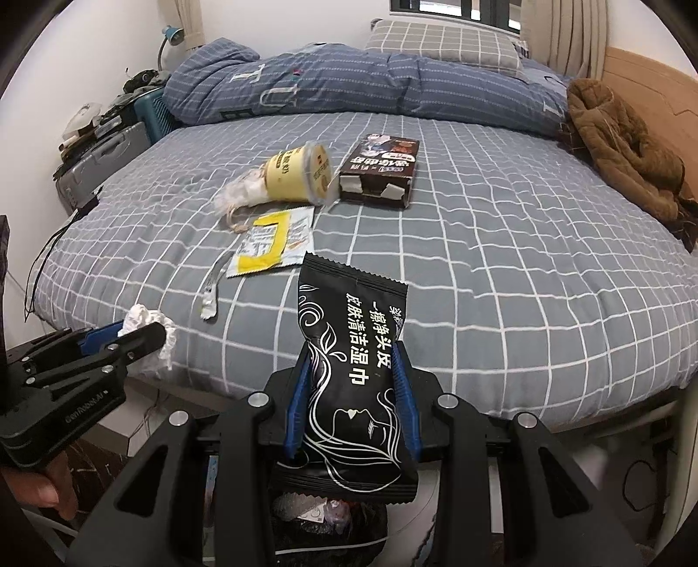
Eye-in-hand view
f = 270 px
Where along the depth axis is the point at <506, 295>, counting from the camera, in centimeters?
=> 22.8 cm
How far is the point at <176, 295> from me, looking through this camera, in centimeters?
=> 23.5 cm
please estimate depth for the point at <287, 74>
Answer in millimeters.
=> 680 mm
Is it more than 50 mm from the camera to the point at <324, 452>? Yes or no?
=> yes
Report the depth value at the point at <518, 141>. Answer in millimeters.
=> 625 mm
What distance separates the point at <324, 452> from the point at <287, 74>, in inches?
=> 39.3 in
